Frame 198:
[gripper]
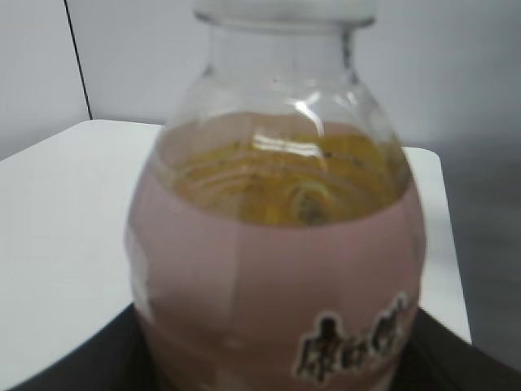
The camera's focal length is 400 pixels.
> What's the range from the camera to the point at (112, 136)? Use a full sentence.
The z-distance from the camera to the point at (112, 136) is 65.2 cm.
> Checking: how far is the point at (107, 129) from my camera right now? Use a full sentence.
Along the camera's viewing axis, the point at (107, 129) is 67.9 cm out.
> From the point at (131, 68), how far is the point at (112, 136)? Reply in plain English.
Straight-line distance, the point at (131, 68) to the point at (112, 136): 11.9 cm.
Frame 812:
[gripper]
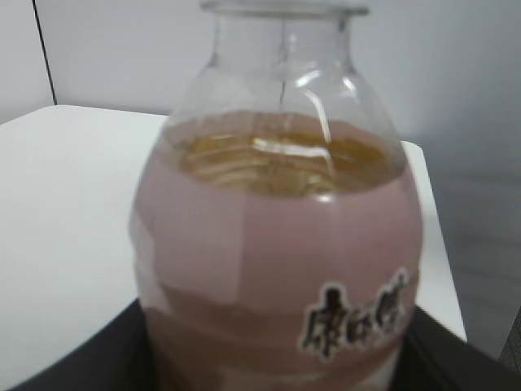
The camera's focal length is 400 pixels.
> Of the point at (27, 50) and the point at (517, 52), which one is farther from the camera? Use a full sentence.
Between the point at (517, 52) and the point at (27, 50), the more distant from the lens is the point at (27, 50).
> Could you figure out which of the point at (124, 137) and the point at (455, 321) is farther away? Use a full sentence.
Of the point at (124, 137) and the point at (455, 321), the more distant from the viewpoint is the point at (124, 137).
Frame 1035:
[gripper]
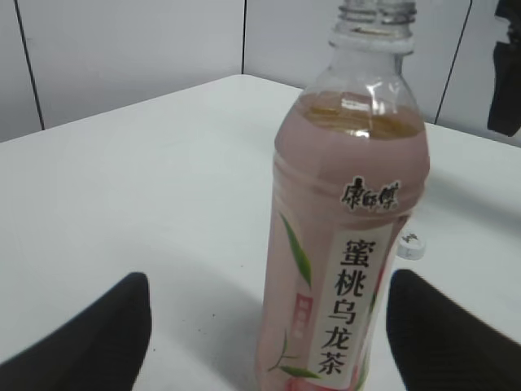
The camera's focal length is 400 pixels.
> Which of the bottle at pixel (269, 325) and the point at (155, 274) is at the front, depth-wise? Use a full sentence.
Out of the bottle at pixel (269, 325) and the point at (155, 274), closest to the camera is the bottle at pixel (269, 325).
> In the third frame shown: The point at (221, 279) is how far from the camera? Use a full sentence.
Measured from the camera, the point at (221, 279) is 31.6 cm away.
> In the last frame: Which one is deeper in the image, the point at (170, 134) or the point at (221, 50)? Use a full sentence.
Checking the point at (221, 50) against the point at (170, 134), the farther from the camera turns out to be the point at (221, 50).
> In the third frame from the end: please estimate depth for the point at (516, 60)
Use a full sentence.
The camera's distance to the point at (516, 60) comes out to 48.0 cm.
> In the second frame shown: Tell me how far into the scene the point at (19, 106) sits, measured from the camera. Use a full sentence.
The point at (19, 106) appears at a camera distance of 64.7 cm.
